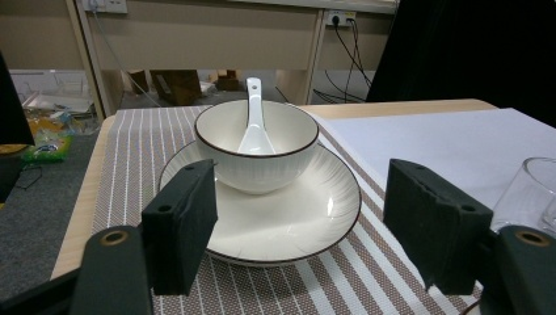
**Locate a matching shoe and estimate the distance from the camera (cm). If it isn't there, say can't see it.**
can't see it

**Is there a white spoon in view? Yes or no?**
yes

